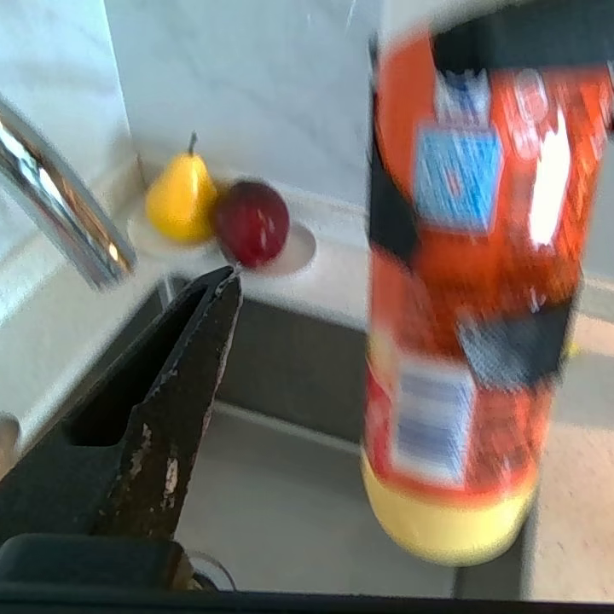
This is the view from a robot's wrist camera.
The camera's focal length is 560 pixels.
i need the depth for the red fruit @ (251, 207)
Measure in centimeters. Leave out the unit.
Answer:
52.7
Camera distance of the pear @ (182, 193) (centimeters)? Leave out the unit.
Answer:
53.8
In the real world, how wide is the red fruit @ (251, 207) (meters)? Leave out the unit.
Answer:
0.072
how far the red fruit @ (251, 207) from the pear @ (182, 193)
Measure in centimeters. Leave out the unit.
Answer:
7.2
